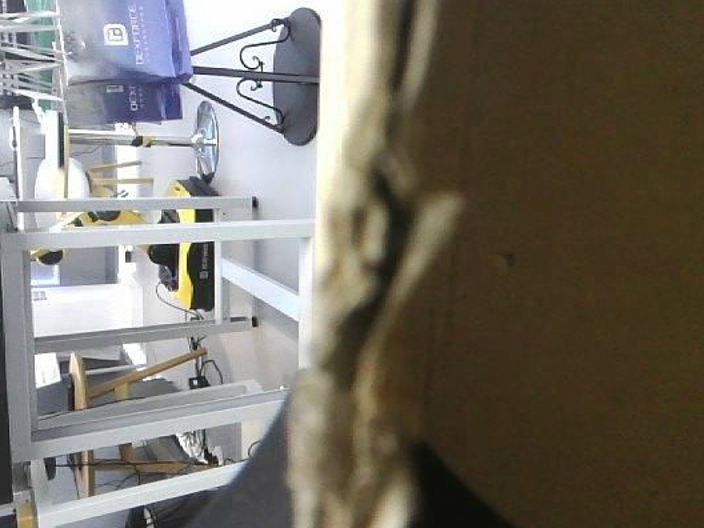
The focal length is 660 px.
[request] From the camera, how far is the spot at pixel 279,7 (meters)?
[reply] 3.19m.
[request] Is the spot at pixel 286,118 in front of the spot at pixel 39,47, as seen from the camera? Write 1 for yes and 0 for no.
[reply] 0
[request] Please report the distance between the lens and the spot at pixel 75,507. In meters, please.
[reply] 2.37m.
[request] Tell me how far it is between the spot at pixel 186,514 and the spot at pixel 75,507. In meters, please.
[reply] 0.58m.
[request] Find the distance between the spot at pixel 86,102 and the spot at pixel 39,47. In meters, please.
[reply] 0.30m.
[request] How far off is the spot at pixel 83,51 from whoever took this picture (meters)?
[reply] 2.85m.
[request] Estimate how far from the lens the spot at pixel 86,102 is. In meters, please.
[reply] 3.07m.
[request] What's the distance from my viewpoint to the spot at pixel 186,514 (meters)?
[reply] 2.84m.
